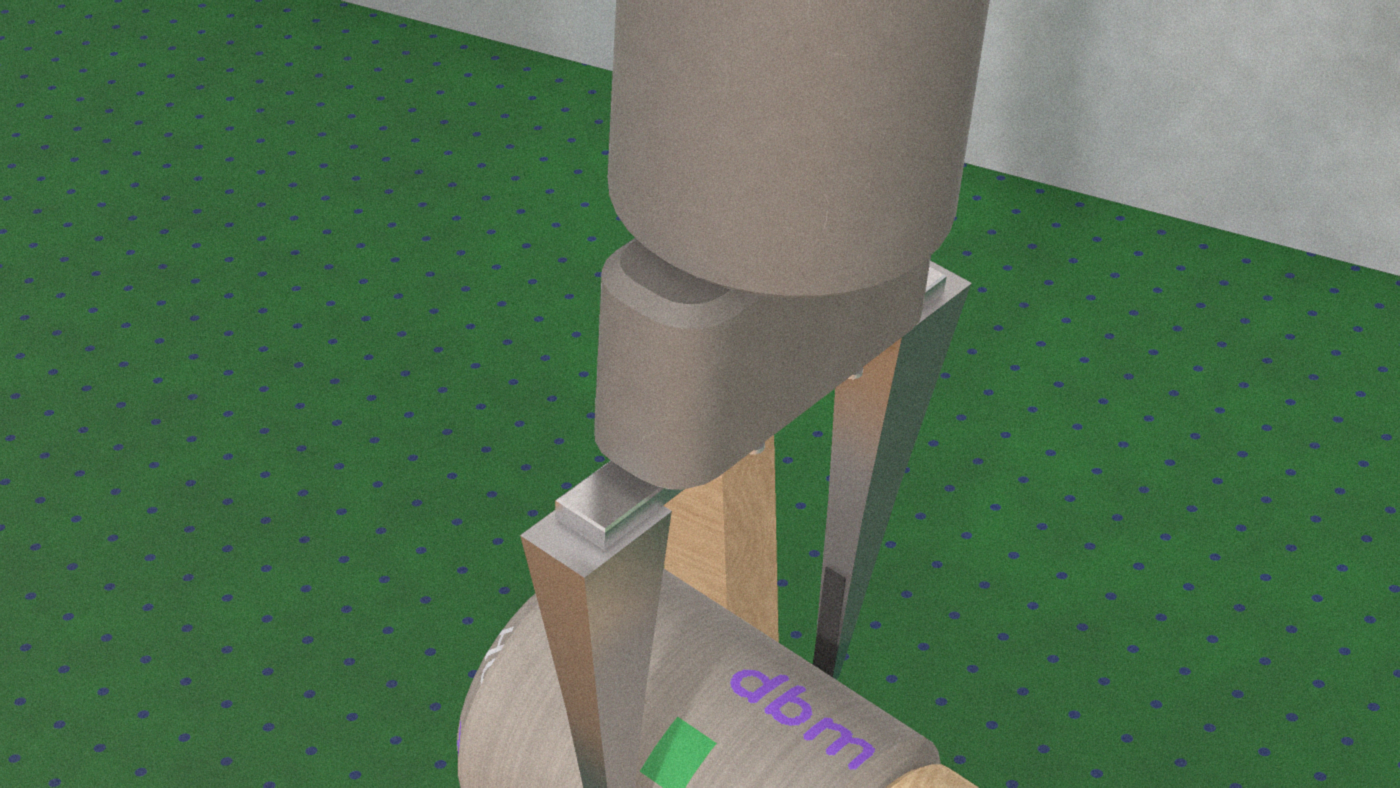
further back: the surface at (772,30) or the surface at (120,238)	surface at (120,238)
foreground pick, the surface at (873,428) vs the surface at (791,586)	surface at (873,428)
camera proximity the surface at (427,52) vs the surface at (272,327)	surface at (272,327)
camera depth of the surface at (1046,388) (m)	2.5
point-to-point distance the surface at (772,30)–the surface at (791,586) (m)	1.9
